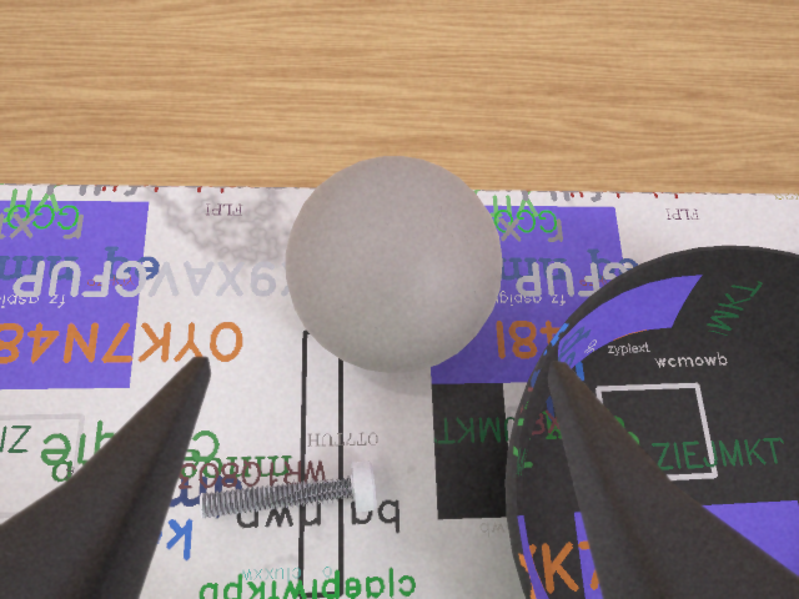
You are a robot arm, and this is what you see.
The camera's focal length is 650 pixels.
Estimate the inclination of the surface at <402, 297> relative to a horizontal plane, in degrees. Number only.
36
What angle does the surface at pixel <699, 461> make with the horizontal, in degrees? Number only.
0
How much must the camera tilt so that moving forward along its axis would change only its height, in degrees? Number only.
20
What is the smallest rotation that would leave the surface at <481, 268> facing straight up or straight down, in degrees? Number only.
49
